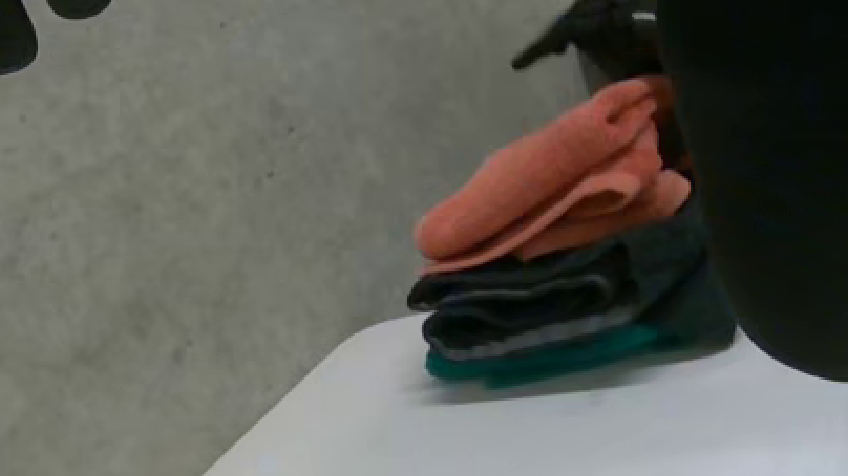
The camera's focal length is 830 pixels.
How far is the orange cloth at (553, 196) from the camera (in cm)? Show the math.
True span ≈ 8.2 cm
Edges: (534, 135), (570, 246)
Span in pixels = √((570 - 534)² + (246 - 135)²) = 117 px
Distance from the camera = focal length × true span / span in pixels = 830 × 8.2 / 117 = 58.2 cm
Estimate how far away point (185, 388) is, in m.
0.79
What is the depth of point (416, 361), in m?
0.78
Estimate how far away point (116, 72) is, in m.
0.82
